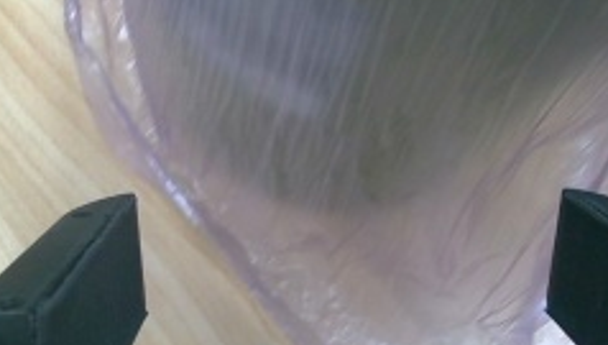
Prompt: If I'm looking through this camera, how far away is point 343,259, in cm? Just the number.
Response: 22

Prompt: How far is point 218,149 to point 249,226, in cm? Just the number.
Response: 3

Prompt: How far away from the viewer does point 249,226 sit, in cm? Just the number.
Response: 22

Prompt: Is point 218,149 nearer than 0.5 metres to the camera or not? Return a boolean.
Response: True

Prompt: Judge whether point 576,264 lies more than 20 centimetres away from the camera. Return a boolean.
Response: False

